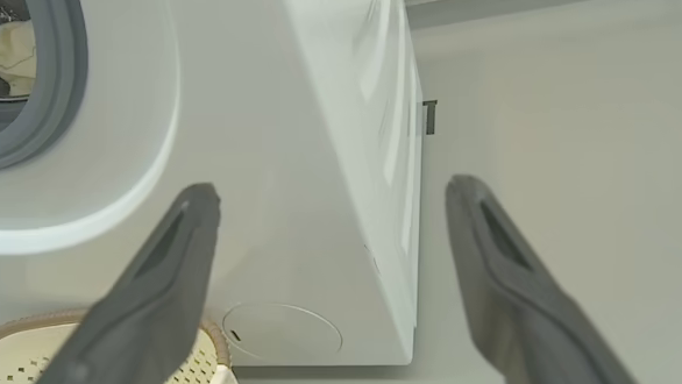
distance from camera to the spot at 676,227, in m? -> 0.602 meters
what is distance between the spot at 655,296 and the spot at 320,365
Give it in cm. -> 32.7 centimeters
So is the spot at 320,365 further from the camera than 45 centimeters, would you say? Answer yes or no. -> yes
